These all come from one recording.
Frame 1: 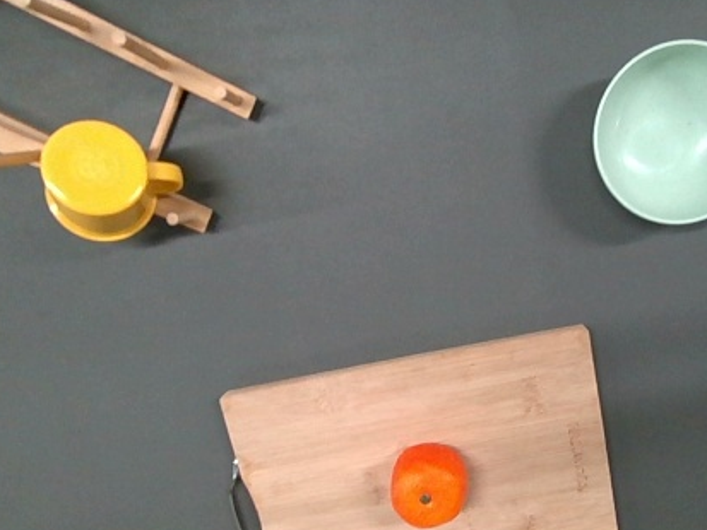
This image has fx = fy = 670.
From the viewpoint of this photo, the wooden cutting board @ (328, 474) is 603 millimeters away.
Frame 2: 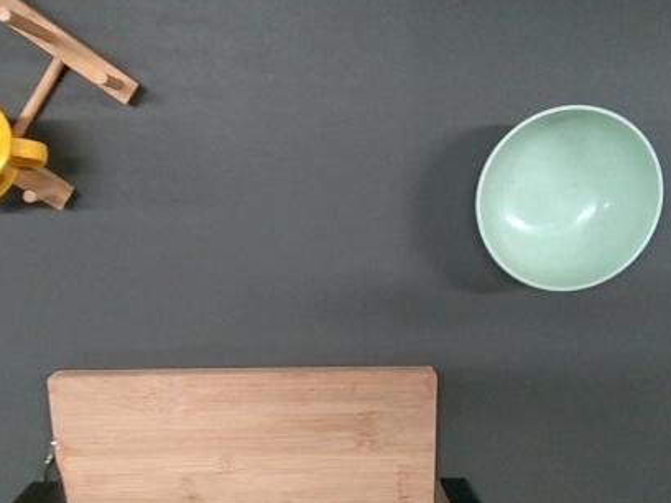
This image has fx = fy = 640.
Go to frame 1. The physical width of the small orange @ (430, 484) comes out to 66 millimeters.
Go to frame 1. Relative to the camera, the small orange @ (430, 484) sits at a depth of 548 millimeters.
